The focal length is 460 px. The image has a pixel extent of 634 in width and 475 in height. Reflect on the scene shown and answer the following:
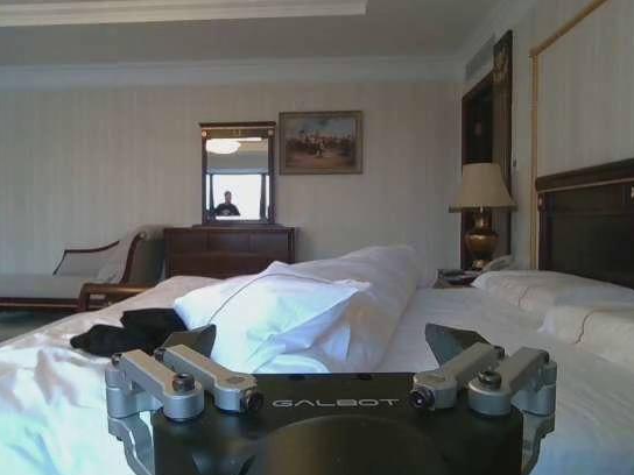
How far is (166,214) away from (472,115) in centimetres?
304.5

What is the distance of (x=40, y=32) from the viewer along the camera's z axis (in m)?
3.590

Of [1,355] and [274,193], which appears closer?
[1,355]

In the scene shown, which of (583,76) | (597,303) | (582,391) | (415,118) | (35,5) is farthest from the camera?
(415,118)

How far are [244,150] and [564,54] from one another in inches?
109.74

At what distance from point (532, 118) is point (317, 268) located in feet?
6.756

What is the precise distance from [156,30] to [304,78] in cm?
141.0

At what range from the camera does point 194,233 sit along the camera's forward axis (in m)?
3.992

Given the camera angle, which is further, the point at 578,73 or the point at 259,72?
the point at 259,72

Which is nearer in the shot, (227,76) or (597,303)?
(597,303)

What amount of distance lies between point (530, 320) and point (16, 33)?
4230mm

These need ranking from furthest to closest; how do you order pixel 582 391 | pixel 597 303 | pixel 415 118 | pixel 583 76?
pixel 415 118 > pixel 583 76 > pixel 597 303 > pixel 582 391

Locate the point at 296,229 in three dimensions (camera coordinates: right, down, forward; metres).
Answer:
(-0.201, -0.075, 4.422)

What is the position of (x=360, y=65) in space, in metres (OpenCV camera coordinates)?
(0.412, -1.639, 4.352)

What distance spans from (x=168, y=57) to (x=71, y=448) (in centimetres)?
409.3

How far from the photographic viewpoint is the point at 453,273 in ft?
9.860

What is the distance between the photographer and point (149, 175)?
14.567ft

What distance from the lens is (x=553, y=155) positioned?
261.2 centimetres

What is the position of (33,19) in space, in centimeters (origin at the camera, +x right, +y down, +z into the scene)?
(-221.8, -170.9, 342.5)

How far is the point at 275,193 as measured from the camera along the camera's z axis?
4.422 meters

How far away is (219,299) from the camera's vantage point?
102.1 centimetres

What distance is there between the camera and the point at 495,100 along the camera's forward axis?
342.3 centimetres

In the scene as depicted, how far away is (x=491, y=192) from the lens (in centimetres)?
298.3
